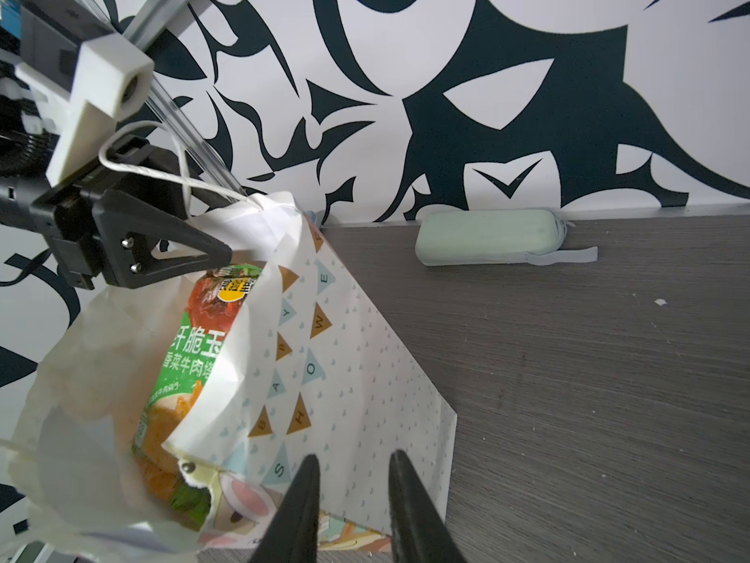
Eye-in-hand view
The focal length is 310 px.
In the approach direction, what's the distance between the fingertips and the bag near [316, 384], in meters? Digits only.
0.059
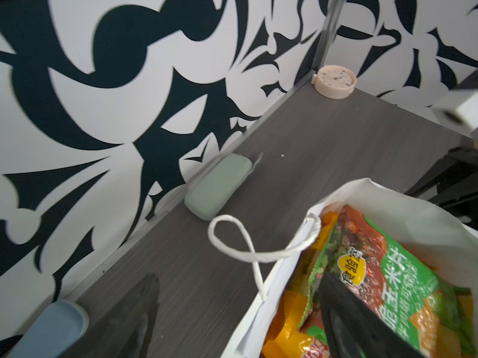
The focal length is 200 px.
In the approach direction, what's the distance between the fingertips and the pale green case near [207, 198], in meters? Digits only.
0.298
